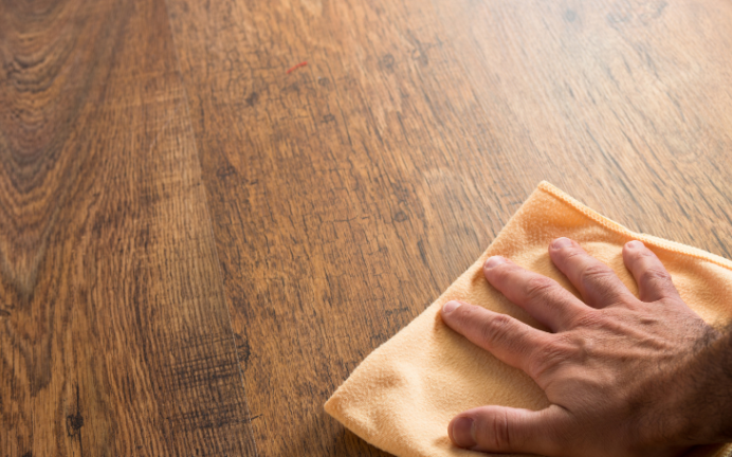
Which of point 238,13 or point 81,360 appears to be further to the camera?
point 238,13

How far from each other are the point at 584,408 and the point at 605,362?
47 millimetres

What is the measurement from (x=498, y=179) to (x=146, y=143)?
467mm

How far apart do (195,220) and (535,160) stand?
16.4 inches

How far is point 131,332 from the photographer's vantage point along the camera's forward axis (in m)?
0.88

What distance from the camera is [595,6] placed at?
111cm

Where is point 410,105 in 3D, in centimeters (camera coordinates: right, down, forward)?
(6, -16, 104)

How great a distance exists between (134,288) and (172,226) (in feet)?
0.30

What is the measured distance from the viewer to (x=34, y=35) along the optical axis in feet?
4.14

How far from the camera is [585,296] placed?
77 cm

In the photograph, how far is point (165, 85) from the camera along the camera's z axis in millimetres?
1140

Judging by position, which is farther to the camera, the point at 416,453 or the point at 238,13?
the point at 238,13

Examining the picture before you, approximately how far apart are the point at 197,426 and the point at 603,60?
0.69 metres

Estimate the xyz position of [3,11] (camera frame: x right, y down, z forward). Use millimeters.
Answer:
(-567, -342, 1322)

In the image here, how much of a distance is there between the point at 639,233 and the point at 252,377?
0.44 m

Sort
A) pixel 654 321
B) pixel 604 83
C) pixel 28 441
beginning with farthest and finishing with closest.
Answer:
pixel 604 83 → pixel 28 441 → pixel 654 321

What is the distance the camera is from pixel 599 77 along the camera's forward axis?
1.02 metres

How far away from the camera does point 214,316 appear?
87 cm

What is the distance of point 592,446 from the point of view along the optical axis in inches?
25.5

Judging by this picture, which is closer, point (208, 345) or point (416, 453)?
point (416, 453)

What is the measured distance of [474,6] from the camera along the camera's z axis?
3.76 feet

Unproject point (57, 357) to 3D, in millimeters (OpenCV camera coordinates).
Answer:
(-327, 138, 875)

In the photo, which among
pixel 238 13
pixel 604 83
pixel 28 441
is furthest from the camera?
pixel 238 13
